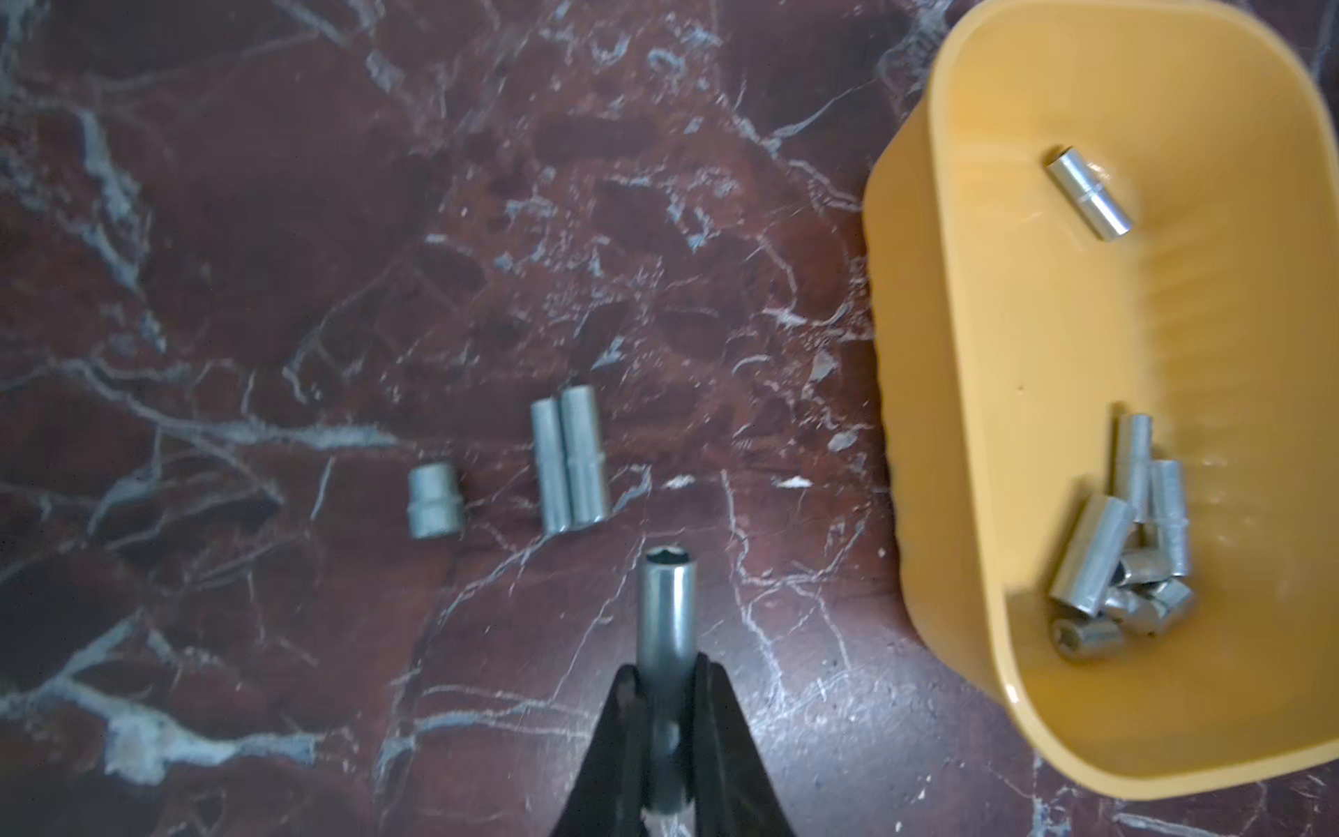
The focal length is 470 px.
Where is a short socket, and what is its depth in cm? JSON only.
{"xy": [434, 500], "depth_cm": 16.4}
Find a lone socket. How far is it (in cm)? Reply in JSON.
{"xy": [1089, 193], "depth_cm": 21.9}
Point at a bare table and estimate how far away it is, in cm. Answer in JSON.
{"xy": [217, 238], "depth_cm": 17.8}
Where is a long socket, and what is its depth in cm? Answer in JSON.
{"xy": [667, 608], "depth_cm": 8.6}
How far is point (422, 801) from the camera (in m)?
0.169
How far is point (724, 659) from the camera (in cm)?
18.9
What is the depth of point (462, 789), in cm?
17.1
